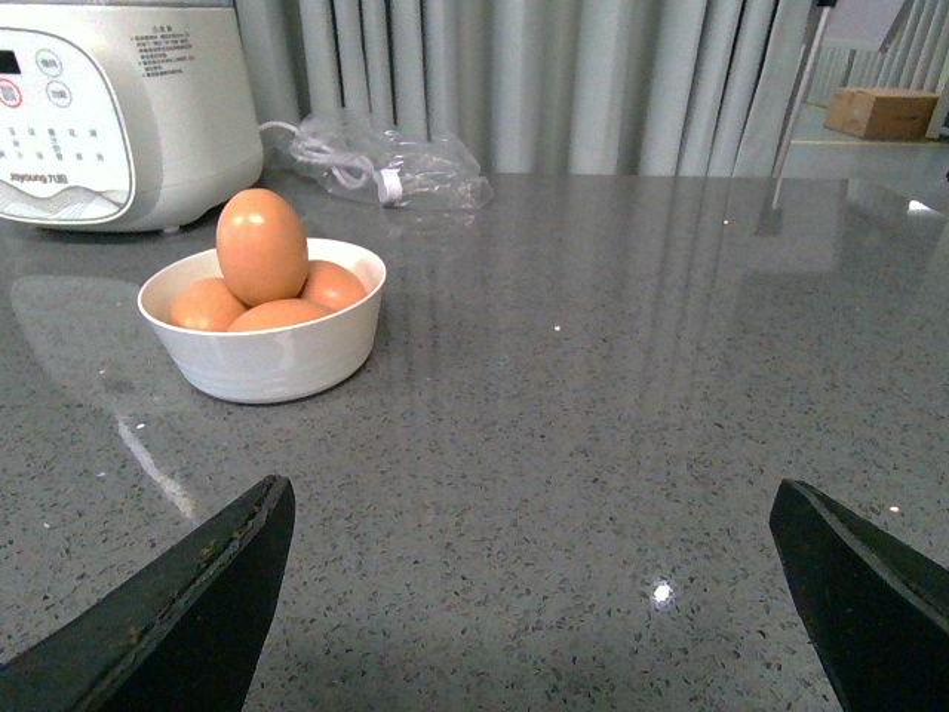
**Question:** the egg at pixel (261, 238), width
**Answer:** approx. 4.2 cm

